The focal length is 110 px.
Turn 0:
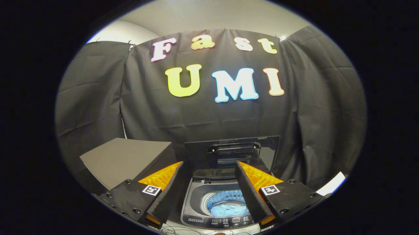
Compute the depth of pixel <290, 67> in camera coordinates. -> 75.5 cm.
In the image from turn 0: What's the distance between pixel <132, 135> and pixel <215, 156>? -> 84.4 cm.
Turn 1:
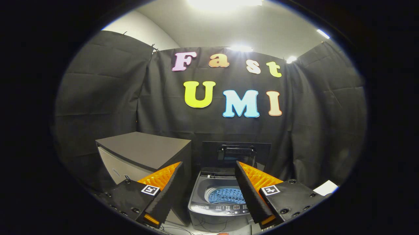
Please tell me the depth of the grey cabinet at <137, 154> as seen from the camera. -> 27.7 cm.
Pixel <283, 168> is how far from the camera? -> 96.4 cm.
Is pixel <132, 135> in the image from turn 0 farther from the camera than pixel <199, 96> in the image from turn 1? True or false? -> False.
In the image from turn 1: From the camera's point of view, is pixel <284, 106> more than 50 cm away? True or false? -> True.
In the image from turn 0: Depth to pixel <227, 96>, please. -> 85.0 cm.
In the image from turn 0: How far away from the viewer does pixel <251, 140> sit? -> 36.8 cm.
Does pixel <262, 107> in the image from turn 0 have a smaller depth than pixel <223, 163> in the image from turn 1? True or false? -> False.
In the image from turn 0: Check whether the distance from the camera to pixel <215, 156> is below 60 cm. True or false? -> True.
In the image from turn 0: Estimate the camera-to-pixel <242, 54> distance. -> 77.6 cm.
